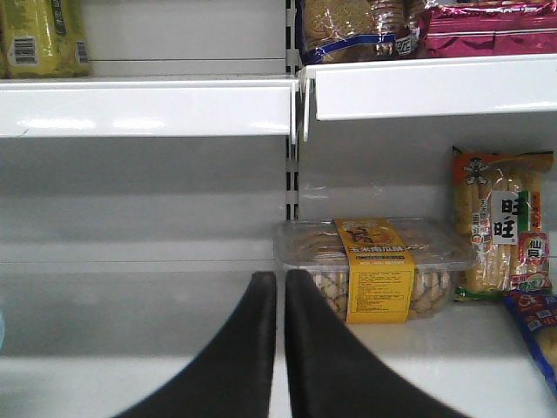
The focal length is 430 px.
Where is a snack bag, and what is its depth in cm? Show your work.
Position in the image: (498, 199)
Opposite edges: (500, 296), (503, 154)
Size in pixels = sqrt((503 - 500)^2 + (296 - 154)^2) = 142 px
True size ≈ 18.7 cm
Depth = focal length * true size / size in pixels = 430 * 18.7 / 142 = 56.6 cm
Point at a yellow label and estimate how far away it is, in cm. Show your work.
Position in the image: (379, 259)
Opposite edges: (349, 272), (414, 265)
Size in pixels = sqrt((414 - 349)^2 + (272 - 265)^2) = 65 px
True size ≈ 7.3 cm
Depth = focal length * true size / size in pixels = 430 * 7.3 / 65 = 48.3 cm
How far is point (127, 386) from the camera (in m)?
0.441
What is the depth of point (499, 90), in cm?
23.9
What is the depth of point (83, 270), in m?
0.674
